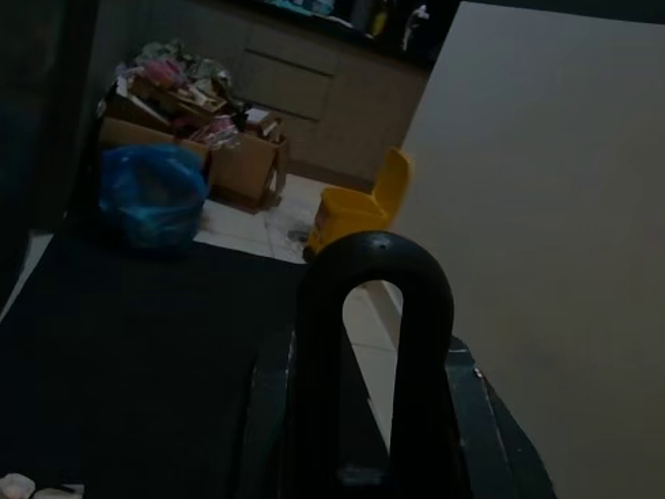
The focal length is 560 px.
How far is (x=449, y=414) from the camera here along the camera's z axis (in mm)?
81

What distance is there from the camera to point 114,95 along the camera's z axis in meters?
1.61

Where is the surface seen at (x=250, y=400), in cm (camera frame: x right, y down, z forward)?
(-1.2, 2.1, 7.8)

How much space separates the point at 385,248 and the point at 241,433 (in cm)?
3.2

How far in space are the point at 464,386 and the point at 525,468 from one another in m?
0.01

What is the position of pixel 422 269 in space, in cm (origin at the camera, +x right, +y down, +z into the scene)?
(1.3, 0.3, 8.3)

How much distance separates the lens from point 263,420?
0.07 m

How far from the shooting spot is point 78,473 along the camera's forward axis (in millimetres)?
911

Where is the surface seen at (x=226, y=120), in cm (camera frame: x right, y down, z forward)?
(-35.9, -43.5, 180.3)

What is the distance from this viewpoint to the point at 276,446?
7.2 cm

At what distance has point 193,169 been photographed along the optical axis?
5.203ft

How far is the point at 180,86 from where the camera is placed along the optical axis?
5.674 feet

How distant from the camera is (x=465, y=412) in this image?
0.257 ft

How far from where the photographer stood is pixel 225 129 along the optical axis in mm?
1776
